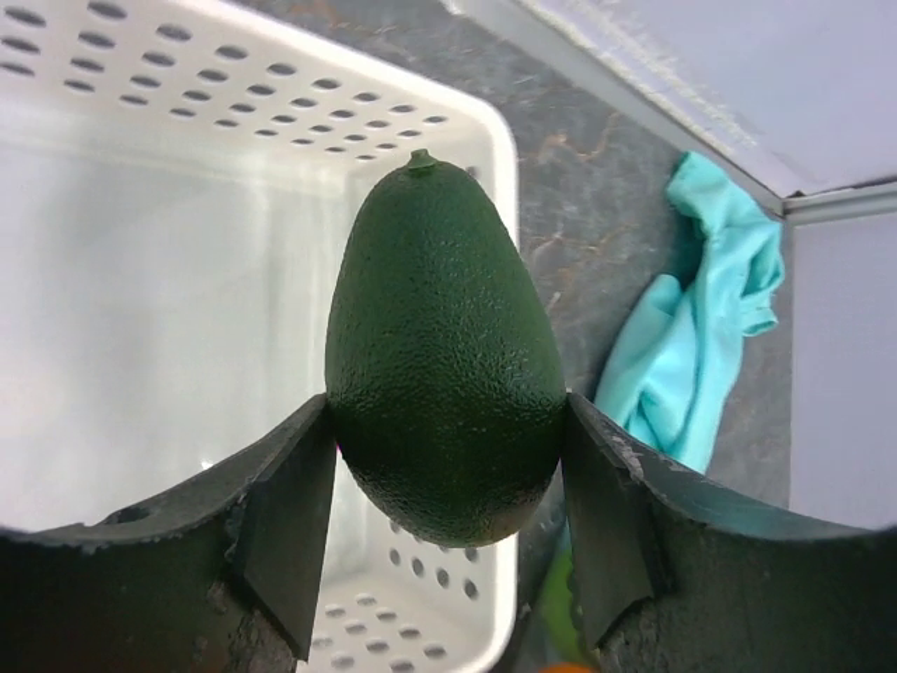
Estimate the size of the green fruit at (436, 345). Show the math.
Real size ≈ 8.8 cm
Endpoints: (400, 169), (478, 545)
Size in the image = √((478 - 400)² + (545 - 169)²) = 384 px
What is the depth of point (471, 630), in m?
0.207
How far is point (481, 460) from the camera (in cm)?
11.4
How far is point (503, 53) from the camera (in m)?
0.330
